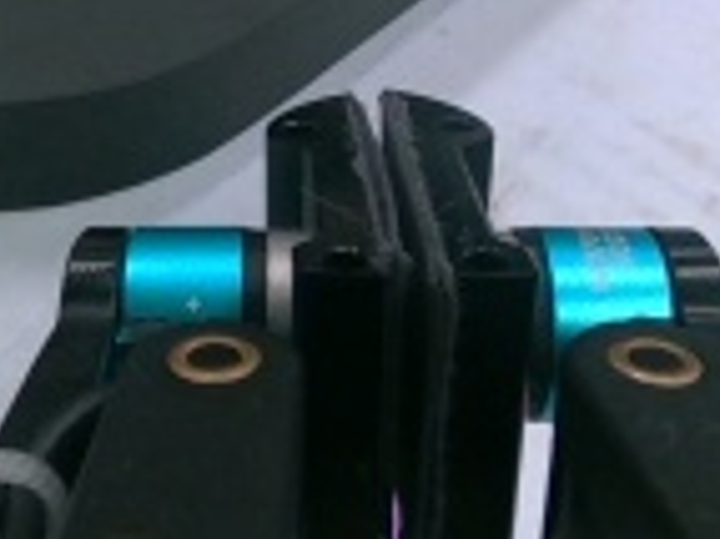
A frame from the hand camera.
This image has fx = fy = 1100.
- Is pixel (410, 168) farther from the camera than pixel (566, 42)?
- No
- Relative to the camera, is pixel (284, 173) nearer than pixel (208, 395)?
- No
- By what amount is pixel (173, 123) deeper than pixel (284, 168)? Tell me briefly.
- Approximately 82 mm.
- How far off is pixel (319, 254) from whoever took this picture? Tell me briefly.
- It's roughly 87 mm from the lens.
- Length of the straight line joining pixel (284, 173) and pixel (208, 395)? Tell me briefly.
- Best guess: 38 mm.
